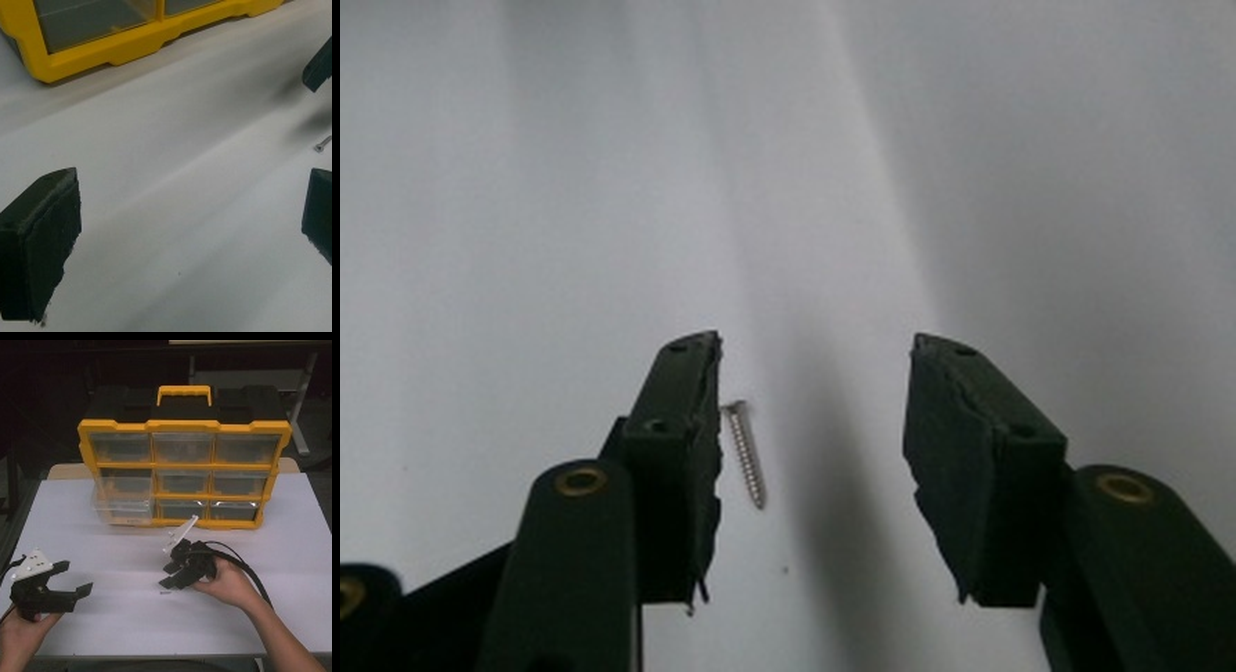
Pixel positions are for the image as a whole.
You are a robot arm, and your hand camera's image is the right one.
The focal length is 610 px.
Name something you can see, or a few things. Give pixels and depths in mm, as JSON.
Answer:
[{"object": "small screw", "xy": [746, 454], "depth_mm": 145}]

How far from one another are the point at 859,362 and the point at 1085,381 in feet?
0.171

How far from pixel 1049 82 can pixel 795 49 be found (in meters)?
0.074

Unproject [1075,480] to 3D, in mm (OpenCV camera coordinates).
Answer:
(31, 16, 69)

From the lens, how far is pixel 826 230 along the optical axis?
6.44 inches

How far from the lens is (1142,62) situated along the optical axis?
0.172m

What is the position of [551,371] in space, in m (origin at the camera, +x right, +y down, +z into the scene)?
(-0.062, 0.009, 0.157)

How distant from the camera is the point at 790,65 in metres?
0.183

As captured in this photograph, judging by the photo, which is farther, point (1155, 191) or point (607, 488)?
point (1155, 191)

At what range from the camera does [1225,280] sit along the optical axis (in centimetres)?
15.0

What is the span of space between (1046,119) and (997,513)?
134mm

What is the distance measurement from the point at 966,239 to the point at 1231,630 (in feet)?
0.395

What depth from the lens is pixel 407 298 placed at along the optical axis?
0.168 metres

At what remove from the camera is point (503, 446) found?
15.1 cm

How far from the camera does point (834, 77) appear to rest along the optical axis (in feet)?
0.592

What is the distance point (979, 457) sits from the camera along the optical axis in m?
0.073

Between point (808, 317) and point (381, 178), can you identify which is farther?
point (381, 178)

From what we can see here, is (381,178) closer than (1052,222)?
No
